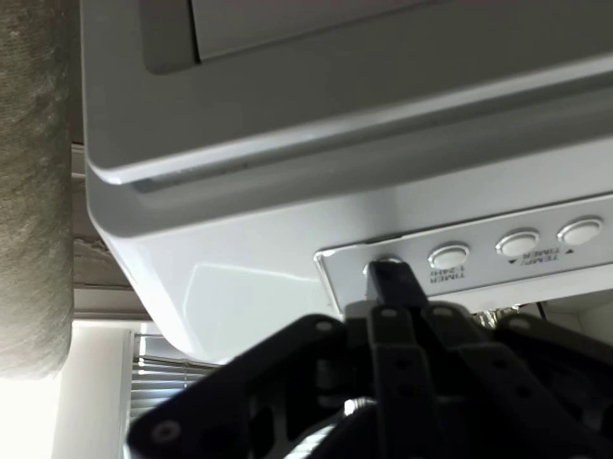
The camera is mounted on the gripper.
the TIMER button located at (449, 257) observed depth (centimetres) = 18
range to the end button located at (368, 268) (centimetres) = 17
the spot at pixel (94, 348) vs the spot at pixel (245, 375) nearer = spot at pixel (245, 375)
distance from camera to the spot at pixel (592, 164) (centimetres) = 15
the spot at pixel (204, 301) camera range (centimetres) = 19
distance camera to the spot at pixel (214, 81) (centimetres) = 15
